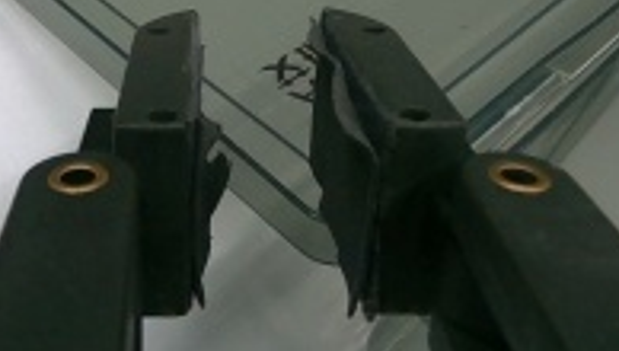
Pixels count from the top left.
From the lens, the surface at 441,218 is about 7.8cm away.
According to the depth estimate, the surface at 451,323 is 7.9cm from the camera.
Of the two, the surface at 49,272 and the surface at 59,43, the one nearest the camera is the surface at 49,272.
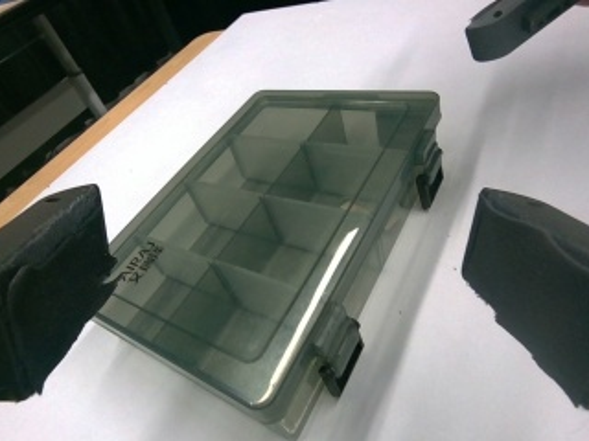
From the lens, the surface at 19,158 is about 155.7cm away.
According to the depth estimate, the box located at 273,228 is 23.4cm from the camera.
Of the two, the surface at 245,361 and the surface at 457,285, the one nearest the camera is the surface at 245,361.
